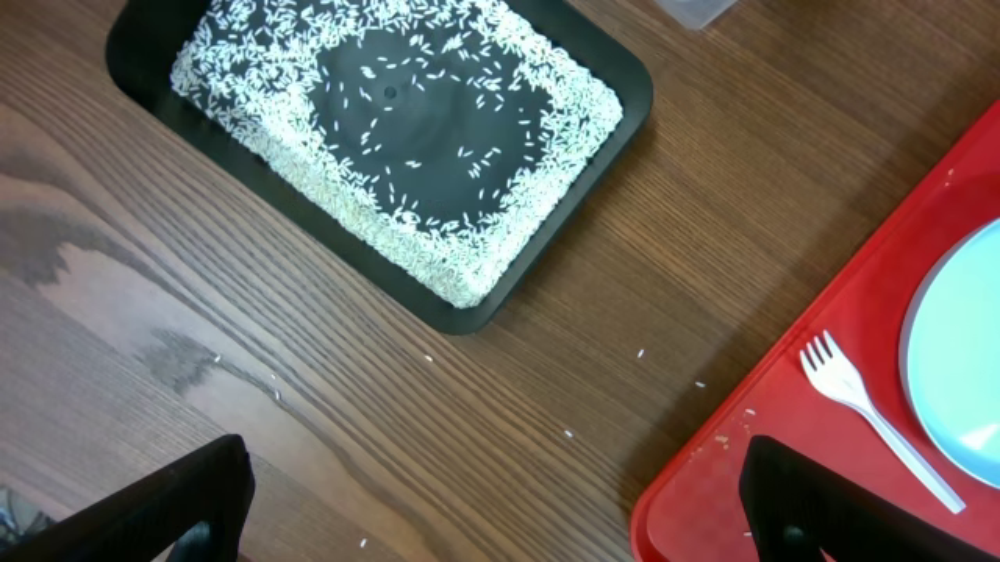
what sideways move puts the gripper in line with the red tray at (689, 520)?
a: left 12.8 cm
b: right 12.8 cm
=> b
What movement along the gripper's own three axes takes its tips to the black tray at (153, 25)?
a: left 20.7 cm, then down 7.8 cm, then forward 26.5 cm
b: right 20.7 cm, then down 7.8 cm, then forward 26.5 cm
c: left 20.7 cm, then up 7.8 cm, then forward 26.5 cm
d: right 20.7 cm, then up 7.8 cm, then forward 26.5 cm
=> c
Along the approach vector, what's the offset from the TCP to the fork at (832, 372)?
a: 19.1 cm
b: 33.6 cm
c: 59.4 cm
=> a
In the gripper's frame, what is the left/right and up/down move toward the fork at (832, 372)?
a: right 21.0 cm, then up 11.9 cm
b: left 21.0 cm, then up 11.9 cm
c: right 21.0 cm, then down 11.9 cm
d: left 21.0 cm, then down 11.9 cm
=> c
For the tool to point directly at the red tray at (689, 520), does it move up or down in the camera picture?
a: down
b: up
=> a
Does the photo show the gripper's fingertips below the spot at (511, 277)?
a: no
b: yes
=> b
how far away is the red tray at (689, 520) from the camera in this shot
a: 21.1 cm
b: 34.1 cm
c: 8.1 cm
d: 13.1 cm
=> b
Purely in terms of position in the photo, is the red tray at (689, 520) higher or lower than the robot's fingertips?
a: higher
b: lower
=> b
